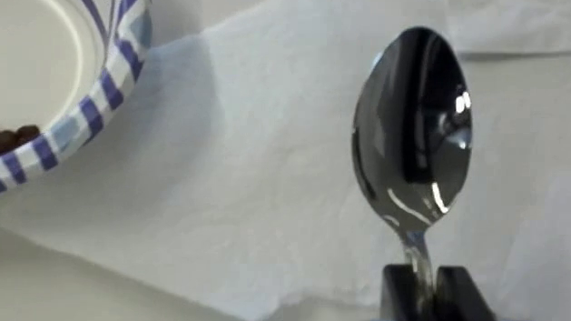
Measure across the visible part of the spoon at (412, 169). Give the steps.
True size ≈ 3.1 cm
Edges: (353, 162), (466, 176)
Apparent size = √((466 − 353)² + (176 − 162)²) = 114 px
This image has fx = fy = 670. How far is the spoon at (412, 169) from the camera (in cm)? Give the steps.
Depth = focal length × true size / apparent size = 670 × 3.1 / 114 = 18.2 cm
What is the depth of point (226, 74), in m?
0.280
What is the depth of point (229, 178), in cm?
26.5
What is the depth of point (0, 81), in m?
0.270
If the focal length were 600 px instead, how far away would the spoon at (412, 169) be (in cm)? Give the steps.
Depth = focal length × true size / apparent size = 600 × 3.1 / 114 = 16.3 cm
